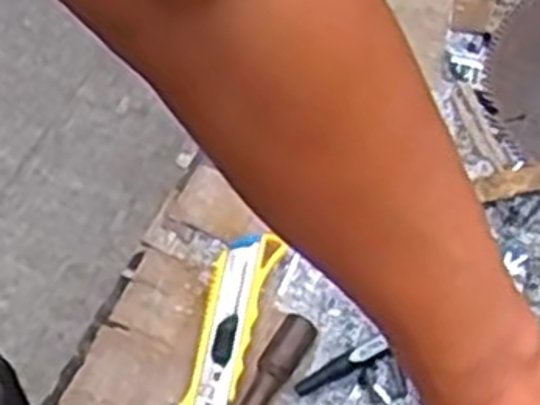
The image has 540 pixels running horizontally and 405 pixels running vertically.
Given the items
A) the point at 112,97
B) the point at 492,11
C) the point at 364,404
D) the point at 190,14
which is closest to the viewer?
the point at 190,14

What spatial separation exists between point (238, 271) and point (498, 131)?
0.232 meters

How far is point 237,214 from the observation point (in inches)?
29.41

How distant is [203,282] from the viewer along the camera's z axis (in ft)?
2.349

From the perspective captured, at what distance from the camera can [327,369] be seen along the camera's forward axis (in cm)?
67.5

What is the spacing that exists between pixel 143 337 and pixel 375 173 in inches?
13.59

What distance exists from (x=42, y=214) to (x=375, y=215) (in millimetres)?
1261

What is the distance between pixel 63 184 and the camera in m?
1.624

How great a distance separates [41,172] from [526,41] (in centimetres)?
100.4

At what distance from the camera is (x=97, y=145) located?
5.410ft

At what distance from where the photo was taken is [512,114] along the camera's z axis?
2.561 feet

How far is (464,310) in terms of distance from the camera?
45.0 centimetres

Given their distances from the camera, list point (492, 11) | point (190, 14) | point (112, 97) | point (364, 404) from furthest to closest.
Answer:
point (112, 97) > point (492, 11) > point (364, 404) > point (190, 14)

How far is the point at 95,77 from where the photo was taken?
1734mm

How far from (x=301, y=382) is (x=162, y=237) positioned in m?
0.148

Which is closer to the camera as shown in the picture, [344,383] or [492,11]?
[344,383]

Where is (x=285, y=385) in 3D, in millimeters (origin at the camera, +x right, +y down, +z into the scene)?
(11, 118, 670)

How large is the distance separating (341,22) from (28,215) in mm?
1311

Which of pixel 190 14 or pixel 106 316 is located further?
pixel 106 316

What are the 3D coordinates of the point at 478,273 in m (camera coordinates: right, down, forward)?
(0.092, 0.031, 0.447)

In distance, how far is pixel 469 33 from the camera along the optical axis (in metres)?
0.819

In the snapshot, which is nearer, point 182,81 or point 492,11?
point 182,81

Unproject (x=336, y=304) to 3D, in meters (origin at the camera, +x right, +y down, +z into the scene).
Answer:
(0.046, 0.069, 0.702)
